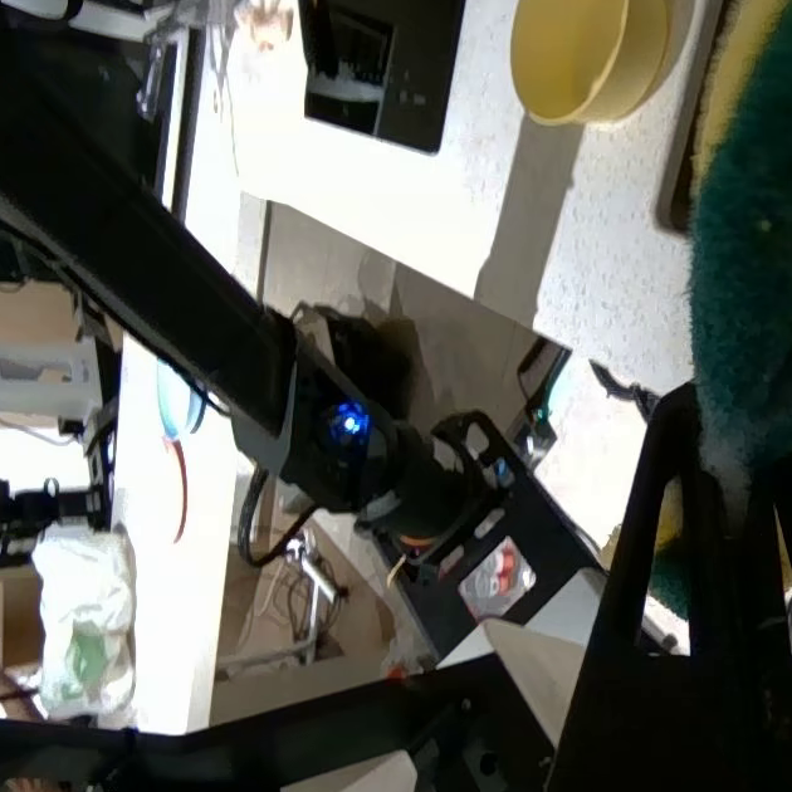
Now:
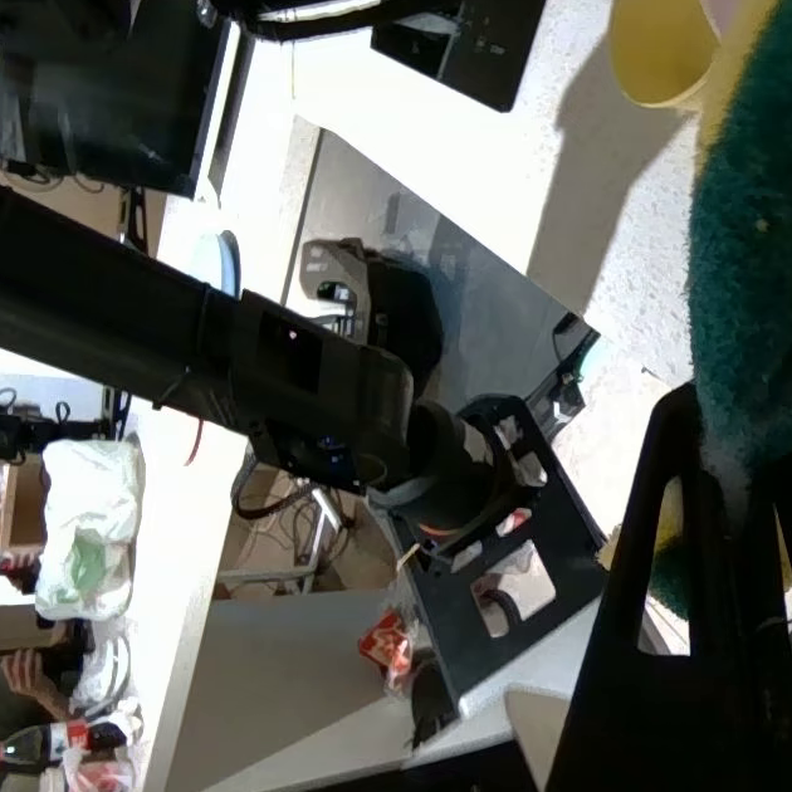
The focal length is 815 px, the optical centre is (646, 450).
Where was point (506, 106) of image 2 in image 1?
[434, 148]
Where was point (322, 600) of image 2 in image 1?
[324, 666]
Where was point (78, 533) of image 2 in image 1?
[76, 626]
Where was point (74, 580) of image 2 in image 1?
[77, 673]
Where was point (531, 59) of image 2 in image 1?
[450, 103]
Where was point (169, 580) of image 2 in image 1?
[171, 658]
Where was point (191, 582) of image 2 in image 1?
[194, 654]
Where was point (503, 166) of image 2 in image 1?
[440, 202]
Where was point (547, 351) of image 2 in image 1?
[514, 390]
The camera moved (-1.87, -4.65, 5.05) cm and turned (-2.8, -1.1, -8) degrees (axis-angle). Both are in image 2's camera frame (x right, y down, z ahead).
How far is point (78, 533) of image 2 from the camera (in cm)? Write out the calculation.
In image 1: (76, 626)
Lens distortion: small
With the camera's turn undone = (76, 626) rotated by (2.8, 1.1, 8) degrees = (87, 505)
Disparity in y = 505 - 533 = -28 px
Pixels from centre = 505 - 450 = 55 px
Depth = (focal length · move down - pixels from centre · move ahead) / disparity = (815 · (-4.65) - 55 · 5.05) / (-28) = (-3789.75 - 277.75) / (-28) = -4067.5 / (-28) = 145.3 cm
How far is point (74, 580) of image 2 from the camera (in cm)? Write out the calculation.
In image 1: (77, 673)
Lens distortion: small
With the camera's turn undone = (77, 673) rotated by (2.8, 1.1, 8) degrees = (83, 550)
Disparity in y = 550 - 580 = -30 px
Pixels from centre = 550 - 450 = 100 px
Depth = (focal length · move down - pixels from centre · move ahead) / disparity = (815 · (-4.65) - 100 · 5.05) / (-30) = (-3789.75 - 505) / (-30) = -4294.75 / (-30) = 143.2 cm
